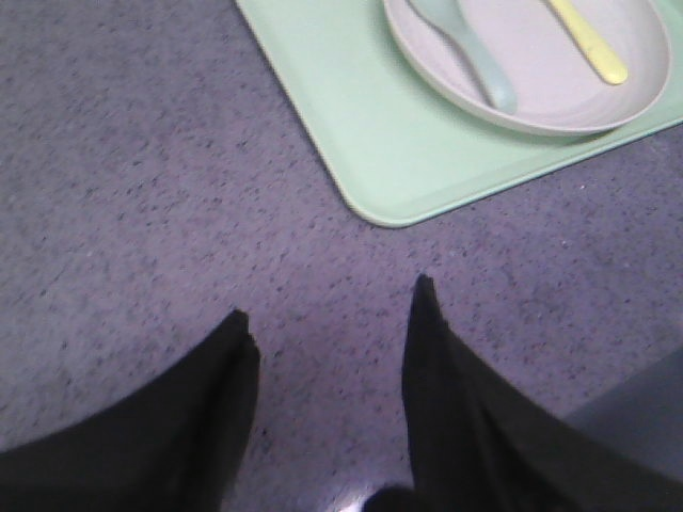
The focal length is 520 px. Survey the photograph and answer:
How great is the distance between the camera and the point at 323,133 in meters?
0.348

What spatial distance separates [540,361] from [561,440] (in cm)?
25.1

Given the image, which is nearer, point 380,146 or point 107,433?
point 107,433

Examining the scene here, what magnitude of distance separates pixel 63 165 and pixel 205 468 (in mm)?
281

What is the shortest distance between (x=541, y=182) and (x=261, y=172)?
0.628 ft

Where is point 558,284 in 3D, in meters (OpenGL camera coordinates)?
(0.135, -0.033, -0.330)

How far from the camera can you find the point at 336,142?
13.74 inches

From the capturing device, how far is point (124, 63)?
0.354 metres

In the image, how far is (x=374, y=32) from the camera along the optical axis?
39.9cm

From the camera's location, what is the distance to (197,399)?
8.1 centimetres

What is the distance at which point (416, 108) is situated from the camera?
0.373 meters

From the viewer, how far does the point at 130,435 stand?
71 millimetres

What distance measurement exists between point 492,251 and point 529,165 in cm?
7.2

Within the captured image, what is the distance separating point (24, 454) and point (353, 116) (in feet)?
1.045

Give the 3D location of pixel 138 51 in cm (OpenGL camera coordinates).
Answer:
(-14.0, 12.4, -36.1)

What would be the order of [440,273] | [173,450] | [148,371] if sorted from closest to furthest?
[173,450], [148,371], [440,273]

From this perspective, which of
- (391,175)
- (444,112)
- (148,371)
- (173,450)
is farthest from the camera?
(444,112)

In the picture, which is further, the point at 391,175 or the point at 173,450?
the point at 391,175

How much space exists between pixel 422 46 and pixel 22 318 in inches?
12.52

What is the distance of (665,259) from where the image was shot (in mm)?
350

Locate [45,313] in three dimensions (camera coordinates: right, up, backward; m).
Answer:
(-0.155, -0.042, -0.275)

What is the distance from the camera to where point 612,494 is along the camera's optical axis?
0.061m
